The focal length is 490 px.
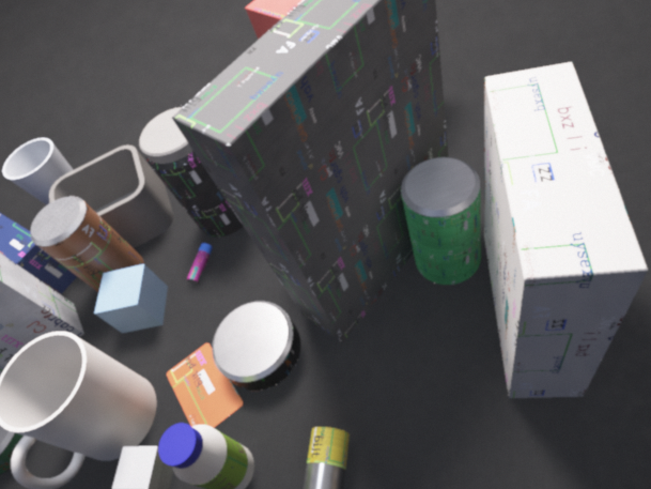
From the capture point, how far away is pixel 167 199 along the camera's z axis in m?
0.67

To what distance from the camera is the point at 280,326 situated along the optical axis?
0.48 meters

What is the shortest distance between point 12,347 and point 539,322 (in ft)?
1.75

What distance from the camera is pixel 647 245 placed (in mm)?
464

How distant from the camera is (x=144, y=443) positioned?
0.48 m

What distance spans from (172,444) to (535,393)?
0.959 feet

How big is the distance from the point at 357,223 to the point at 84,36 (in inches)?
36.55

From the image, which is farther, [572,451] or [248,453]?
[248,453]

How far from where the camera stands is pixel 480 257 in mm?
490

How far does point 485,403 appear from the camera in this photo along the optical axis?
0.42m

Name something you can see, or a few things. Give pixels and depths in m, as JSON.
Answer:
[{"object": "can", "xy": [81, 241], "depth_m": 0.521}, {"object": "bin", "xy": [115, 185], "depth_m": 0.686}, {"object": "box", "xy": [553, 232], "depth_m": 0.268}]

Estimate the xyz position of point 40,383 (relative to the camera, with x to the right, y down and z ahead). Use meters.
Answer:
(-0.272, 0.132, 0.466)

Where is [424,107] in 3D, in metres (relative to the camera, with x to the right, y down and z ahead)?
(0.084, -0.116, 0.414)

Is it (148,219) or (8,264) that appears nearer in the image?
(8,264)

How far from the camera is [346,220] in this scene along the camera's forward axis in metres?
0.40

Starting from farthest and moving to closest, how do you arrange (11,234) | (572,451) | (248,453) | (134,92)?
1. (134,92)
2. (11,234)
3. (248,453)
4. (572,451)

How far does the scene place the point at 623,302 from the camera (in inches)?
10.70

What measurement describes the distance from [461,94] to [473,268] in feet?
0.91
